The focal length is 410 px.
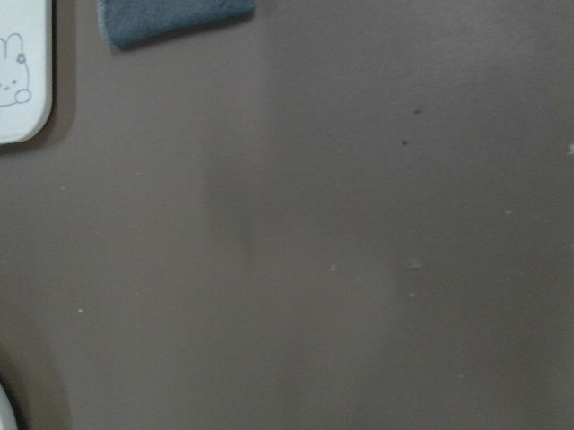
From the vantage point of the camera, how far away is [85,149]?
33.4 centimetres

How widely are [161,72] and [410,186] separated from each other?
0.201 m

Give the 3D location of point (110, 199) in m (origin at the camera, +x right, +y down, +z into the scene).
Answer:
(-0.139, -0.011, 0.325)

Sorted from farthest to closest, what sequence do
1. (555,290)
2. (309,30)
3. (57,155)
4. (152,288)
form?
(57,155) > (152,288) > (309,30) > (555,290)

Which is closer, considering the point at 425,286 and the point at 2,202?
the point at 425,286

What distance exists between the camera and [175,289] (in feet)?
1.002

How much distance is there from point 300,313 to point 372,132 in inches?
5.00

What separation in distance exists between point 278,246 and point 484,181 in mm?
133

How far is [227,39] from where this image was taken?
29.5 cm

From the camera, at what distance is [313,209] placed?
0.895ft

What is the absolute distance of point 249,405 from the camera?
0.285 meters

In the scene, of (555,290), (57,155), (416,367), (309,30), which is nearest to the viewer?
(555,290)

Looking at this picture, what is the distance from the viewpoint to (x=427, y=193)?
0.250 metres

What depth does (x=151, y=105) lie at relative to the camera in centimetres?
31.5

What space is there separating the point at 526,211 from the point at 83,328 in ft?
1.072

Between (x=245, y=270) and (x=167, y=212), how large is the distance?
76 millimetres

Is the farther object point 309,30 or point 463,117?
point 309,30

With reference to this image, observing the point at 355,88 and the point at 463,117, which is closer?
the point at 463,117

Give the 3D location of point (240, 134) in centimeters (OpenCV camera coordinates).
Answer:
(-3.3, -5.5, 29.0)

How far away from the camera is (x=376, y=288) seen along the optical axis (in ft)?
0.849

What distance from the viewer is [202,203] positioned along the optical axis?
29.9 cm

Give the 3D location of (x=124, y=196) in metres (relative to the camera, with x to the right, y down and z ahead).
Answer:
(-0.127, -0.013, 0.321)

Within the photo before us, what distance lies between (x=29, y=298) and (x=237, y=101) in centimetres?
24.5
